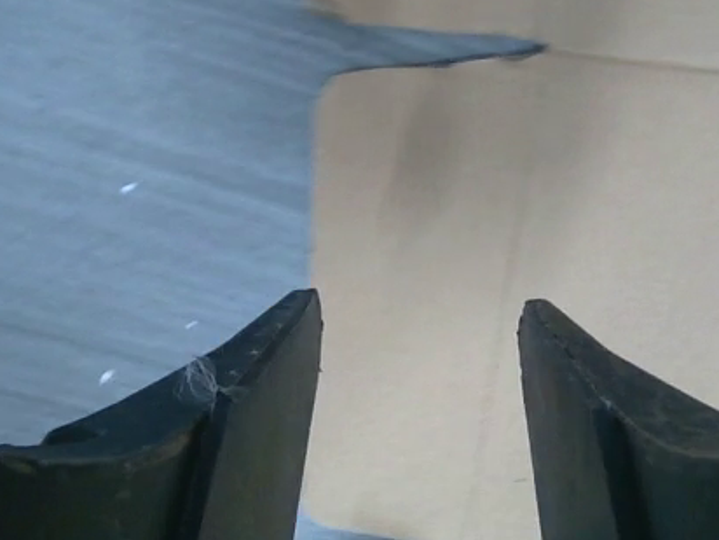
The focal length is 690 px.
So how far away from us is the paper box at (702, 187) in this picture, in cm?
Its depth is about 18.1 centimetres.

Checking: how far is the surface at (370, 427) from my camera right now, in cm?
Around 22.7 centimetres.

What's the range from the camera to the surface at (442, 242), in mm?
About 194 millimetres from the camera.

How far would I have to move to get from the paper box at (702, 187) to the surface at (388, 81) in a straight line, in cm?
About 9.2 centimetres apart.

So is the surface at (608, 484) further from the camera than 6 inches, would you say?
No

